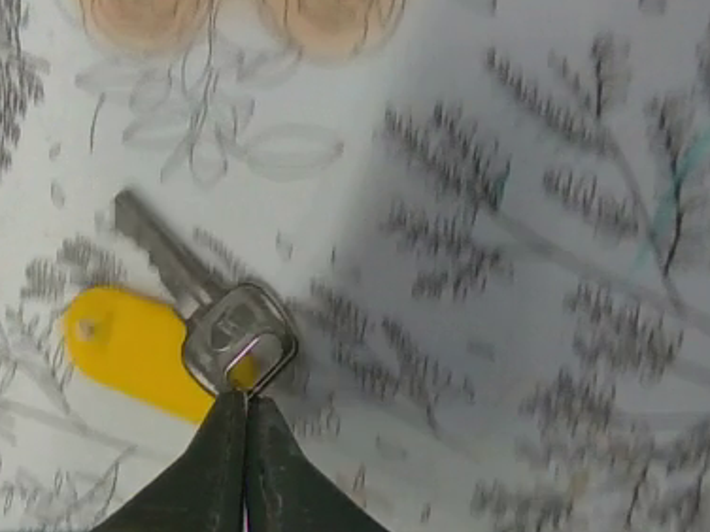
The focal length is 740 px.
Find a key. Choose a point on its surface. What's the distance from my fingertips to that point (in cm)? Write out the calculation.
Where the fingertips would meet: pixel (248, 412), depth ≈ 14.9 cm
Key: pixel (238, 344), depth ≈ 15.1 cm
Ahead = object depth - fingertip depth = 15.1 - 14.9 = 0.2 cm
Right of the fingertips ≈ -0.2 cm
Down from the fingertips ≈ -1.4 cm
Straight-line distance = sqrt(ahead^2 + right^2 + down^2) = sqrt(0.2^2 + (-0.2)^2 + (-1.4)^2) = 1.4 cm
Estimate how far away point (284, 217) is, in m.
0.144
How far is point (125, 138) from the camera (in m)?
0.158
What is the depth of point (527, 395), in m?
0.128
